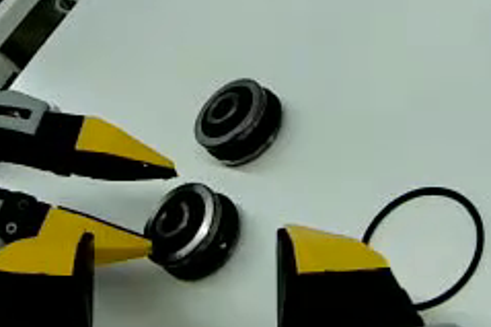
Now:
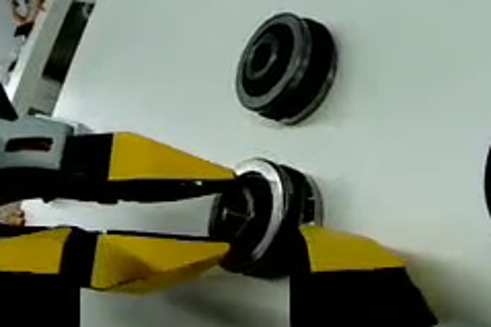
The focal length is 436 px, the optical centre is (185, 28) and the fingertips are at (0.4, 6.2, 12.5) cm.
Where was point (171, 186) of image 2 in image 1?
[124, 164]
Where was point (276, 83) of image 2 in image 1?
[228, 131]
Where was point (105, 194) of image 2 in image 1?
[62, 166]
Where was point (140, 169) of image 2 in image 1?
[101, 148]
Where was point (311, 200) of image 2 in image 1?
[236, 225]
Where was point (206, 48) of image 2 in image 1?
[166, 83]
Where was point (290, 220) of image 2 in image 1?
[212, 237]
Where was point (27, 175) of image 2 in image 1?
[0, 136]
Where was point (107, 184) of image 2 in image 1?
[71, 153]
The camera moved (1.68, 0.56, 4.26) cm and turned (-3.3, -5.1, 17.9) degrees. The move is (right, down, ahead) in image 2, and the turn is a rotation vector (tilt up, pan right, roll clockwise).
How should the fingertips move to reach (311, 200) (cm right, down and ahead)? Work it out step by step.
Match in image 1: (236, 225)
Lens distortion: too large to triangulate
Estimated depth: about 13.1 cm
Right of the camera: about 4.1 cm
Down from the camera: about 5.6 cm
Offset = (right, down, depth) - fingertips = (4.1, 5.6, 13.1) - (0.4, 6.2, 12.5) = (3.7, -0.6, 0.6) cm
Would the fingertips close on that exact spot? maybe
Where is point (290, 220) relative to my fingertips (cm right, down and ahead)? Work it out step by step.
Match in image 1: (212, 237)
Lens distortion: too large to triangulate
Estimated depth: about 12.4 cm
Right of the camera: about 3.3 cm
Down from the camera: about 6.0 cm
Offset = (right, down, depth) - fingertips = (3.3, 6.0, 12.4) - (0.4, 6.2, 12.5) = (2.9, -0.2, -0.1) cm
Would the fingertips close on that exact spot? maybe
